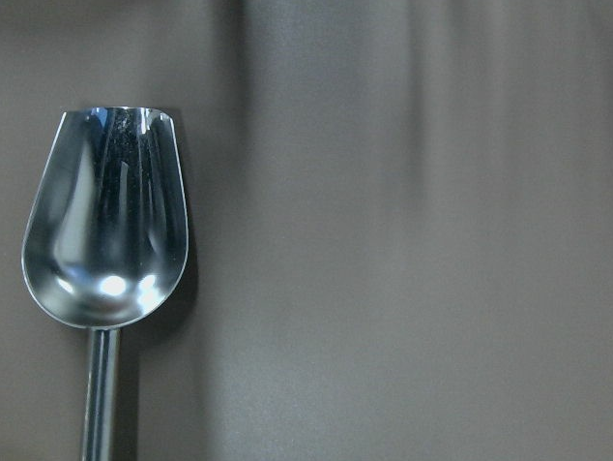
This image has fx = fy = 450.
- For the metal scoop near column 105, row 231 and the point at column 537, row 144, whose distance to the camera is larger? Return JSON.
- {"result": "point at column 537, row 144"}
